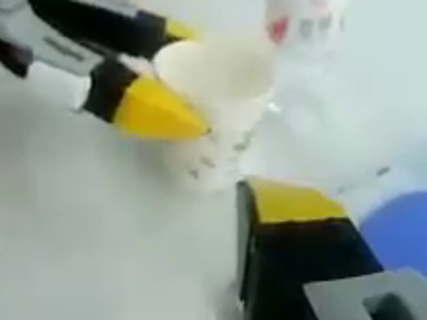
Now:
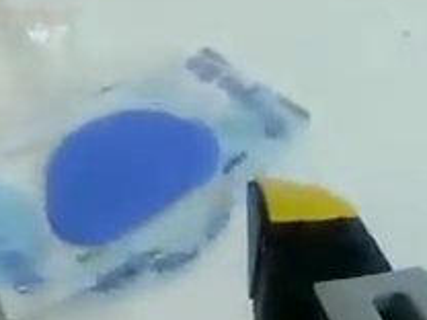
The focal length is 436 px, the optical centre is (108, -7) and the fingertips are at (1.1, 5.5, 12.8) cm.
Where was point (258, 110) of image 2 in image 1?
out of view
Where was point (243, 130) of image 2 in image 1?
out of view
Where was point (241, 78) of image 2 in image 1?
out of view
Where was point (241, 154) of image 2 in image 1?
out of view
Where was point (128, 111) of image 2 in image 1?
[409, 194]
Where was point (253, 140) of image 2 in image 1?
out of view
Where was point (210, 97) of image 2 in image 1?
out of view
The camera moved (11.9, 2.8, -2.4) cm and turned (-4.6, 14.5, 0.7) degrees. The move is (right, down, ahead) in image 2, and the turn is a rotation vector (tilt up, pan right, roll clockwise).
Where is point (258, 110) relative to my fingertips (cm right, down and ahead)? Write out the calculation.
Match in image 1: out of view, so can't triangulate
Depth by eye ≈ 26.6 cm
Right of the camera ≈ 9.8 cm
Down from the camera ≈ 7.7 cm
From the fingertips = (right, down, depth) - fingertips = (9.8, 7.7, 26.6) - (1.1, 5.5, 12.8) = (8.7, 2.2, 13.8) cm
Between the fingers? no
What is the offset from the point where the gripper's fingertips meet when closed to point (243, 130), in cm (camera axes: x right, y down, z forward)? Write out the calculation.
Match in image 1: out of view, so can't triangulate
Depth by eye ≈ 26.0 cm
Right of the camera ≈ 8.6 cm
Down from the camera ≈ 8.8 cm
From the fingertips = (right, down, depth) - fingertips = (8.6, 8.8, 26.0) - (1.1, 5.5, 12.8) = (7.5, 3.3, 13.2) cm
Between the fingers? no
